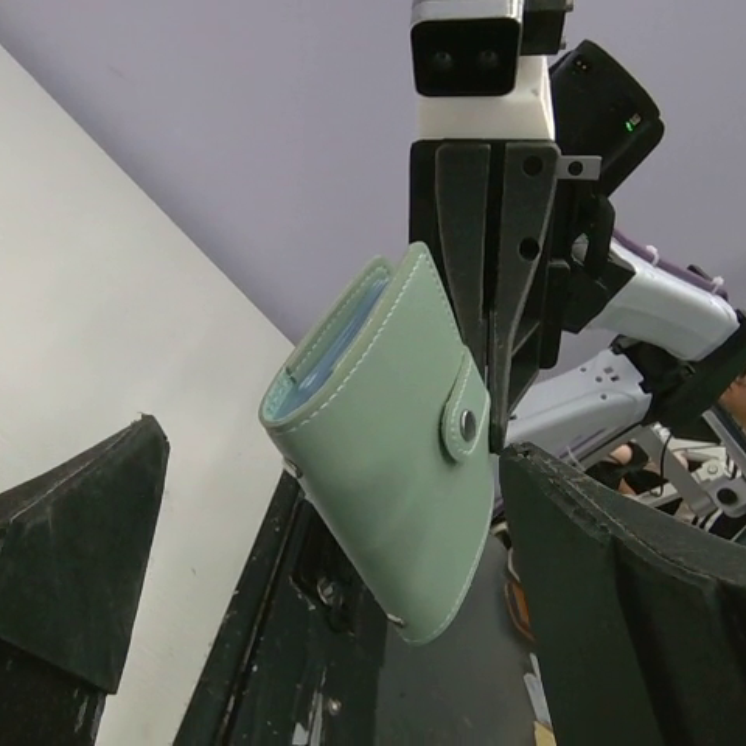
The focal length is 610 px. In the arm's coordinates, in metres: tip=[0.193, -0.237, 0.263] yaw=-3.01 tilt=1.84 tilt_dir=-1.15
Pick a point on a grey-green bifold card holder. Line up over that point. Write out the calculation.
Grey-green bifold card holder: at (376, 407)
Where the gripper would land: (332, 457)
Offset right in the picture ≈ 0.003 m
Offset up in the picture ≈ 0.012 m
Picture right, in the arm's axes = (cos(yaw), sin(yaw)) = (cos(-3.01), sin(-3.01)) = (-0.991, -0.131)
Picture up, in the arm's axes = (-sin(yaw), cos(yaw)) = (0.131, -0.991)
Move = offset right · picture right + offset up · picture up = 0.003 · (-0.991, -0.131) + 0.012 · (0.131, -0.991) = (-0.001, -0.012) m
New position = tip + move = (0.193, -0.237) + (-0.001, -0.012) = (0.192, -0.249) m
Length of the move = √((-0.001)² + (-0.012)²) = 0.012 m
Lined up already (within 0.02 m)? 0.012 < 0.02, so yes
